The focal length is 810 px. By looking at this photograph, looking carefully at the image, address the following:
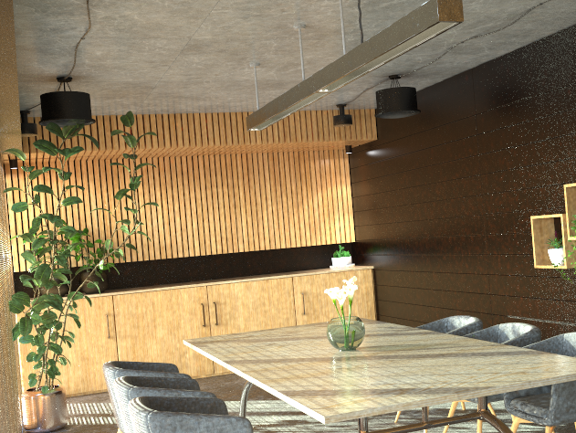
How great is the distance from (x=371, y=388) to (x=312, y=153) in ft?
26.1

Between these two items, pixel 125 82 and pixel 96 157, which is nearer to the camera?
pixel 125 82

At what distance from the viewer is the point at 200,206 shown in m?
11.7

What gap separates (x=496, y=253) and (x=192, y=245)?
15.5 feet

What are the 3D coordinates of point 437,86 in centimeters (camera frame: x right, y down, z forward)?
(178, -155, 958)

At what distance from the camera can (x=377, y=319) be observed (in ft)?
38.7

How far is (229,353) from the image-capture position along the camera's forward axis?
6470 mm

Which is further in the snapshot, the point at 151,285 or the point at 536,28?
the point at 151,285

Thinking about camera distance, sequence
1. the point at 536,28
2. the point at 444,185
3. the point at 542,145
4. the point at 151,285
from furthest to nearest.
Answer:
the point at 151,285
the point at 444,185
the point at 542,145
the point at 536,28

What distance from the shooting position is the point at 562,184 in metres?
7.40

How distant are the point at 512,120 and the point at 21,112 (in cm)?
550

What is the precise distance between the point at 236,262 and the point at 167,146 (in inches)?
92.4

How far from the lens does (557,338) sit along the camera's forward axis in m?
5.92

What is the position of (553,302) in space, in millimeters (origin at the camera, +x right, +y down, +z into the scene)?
(2567, 833, 7647)

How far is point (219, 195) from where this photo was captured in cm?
1180

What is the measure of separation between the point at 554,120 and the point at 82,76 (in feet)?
14.7

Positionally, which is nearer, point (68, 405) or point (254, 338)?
point (254, 338)

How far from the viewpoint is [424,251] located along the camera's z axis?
10.2 metres

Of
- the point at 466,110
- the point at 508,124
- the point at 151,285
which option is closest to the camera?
the point at 508,124

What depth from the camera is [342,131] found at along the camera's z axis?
36.7ft

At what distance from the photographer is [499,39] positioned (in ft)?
24.7

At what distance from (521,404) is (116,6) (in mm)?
3964

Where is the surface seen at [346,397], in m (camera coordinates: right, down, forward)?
(0.32, 0.98, 4.36)
